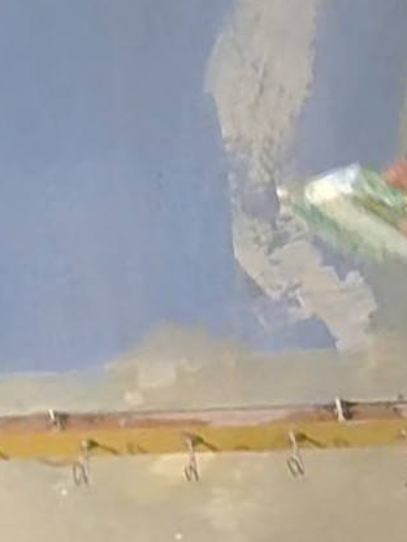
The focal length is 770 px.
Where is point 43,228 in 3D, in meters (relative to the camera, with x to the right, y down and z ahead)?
(-0.104, -0.028, 0.499)

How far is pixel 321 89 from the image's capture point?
44.7 centimetres

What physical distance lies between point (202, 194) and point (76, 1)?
0.140 metres

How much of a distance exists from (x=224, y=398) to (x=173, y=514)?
19.5 cm

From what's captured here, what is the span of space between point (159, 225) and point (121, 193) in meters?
0.036

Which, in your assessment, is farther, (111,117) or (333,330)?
(333,330)

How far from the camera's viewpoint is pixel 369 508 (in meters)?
0.760

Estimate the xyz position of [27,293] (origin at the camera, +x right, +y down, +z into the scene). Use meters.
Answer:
(-0.124, 0.016, 0.542)

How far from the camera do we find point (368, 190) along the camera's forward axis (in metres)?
0.336

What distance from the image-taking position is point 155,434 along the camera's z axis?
0.638m

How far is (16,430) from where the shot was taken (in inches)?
24.92

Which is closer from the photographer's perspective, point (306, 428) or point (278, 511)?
point (306, 428)

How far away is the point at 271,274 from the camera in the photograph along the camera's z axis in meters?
0.541

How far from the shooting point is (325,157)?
0.475 metres

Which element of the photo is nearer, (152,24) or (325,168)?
(152,24)

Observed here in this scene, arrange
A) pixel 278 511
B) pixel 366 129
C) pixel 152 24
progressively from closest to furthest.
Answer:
pixel 152 24 → pixel 366 129 → pixel 278 511

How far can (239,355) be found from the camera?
0.596 meters

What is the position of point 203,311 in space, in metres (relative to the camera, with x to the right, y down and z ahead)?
(0.000, 0.030, 0.558)

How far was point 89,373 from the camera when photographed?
608 millimetres

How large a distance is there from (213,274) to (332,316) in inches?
3.88

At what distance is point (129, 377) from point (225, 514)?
234mm

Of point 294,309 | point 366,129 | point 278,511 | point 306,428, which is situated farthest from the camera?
point 278,511

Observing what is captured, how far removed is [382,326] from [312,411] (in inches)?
3.84
